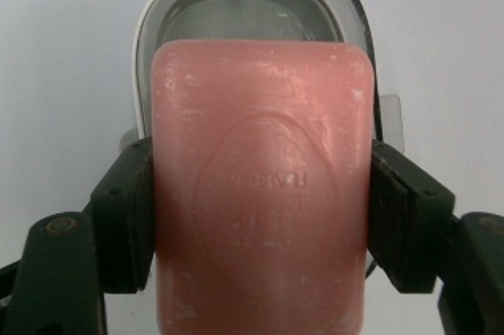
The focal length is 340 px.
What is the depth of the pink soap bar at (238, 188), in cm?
8.2
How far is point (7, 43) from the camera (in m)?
0.170
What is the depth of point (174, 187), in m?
0.079
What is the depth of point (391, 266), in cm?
7.7
